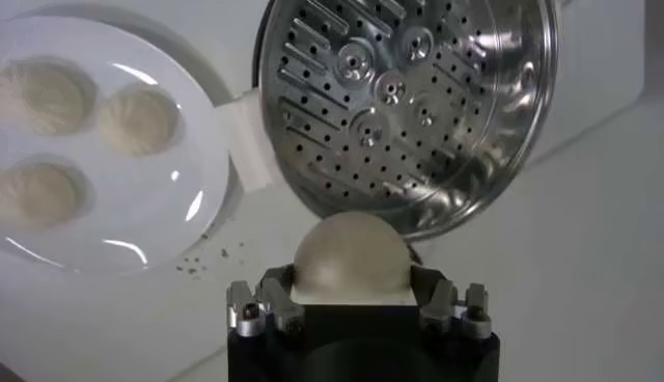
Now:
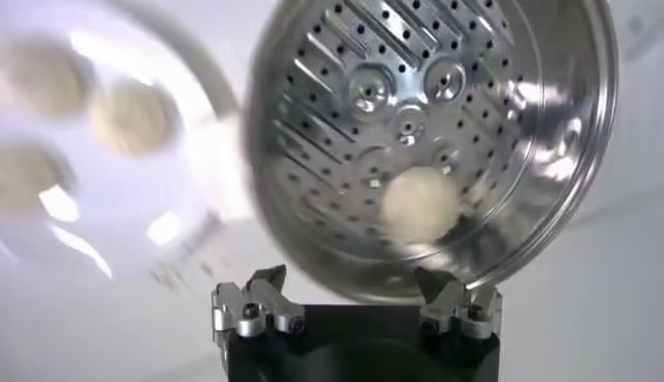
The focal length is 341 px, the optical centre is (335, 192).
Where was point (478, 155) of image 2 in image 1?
[453, 104]
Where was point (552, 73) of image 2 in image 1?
[504, 22]
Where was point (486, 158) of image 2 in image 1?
[460, 106]
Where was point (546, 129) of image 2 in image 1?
[506, 71]
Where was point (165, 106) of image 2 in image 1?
[165, 105]
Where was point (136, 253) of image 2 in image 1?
[161, 248]
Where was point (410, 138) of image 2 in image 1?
[394, 98]
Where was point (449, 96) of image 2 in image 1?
[422, 56]
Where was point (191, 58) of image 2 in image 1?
[182, 59]
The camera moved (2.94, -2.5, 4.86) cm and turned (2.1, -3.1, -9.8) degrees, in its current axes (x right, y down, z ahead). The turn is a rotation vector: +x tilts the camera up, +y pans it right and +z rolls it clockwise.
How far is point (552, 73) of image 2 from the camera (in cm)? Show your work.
Same point in image 1: (504, 22)
Lens distortion: small
With the camera's turn undone = (504, 22) rotated by (-2.1, 3.1, 9.8) degrees = (551, 65)
Shift in y = 65 - 73 = -8 px, too small to triangulate
Depth ≈ 31.8 cm
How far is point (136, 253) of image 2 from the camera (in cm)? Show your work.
Same point in image 1: (161, 248)
Lens distortion: small
With the camera's turn undone = (161, 248) rotated by (-2.1, 3.1, 9.8) degrees = (175, 231)
Shift in x = 175 - 136 = 39 px
Pixels from centre = 175 - 335 = -160 px
Depth = (focal length · move right - pixels from centre · move ahead) / shift = (341 · 2.94 - (-160) · 4.86) / 39 = (1002.54 - (-777.6)) / 39 = 1780.14 / 39 = 45.6 cm
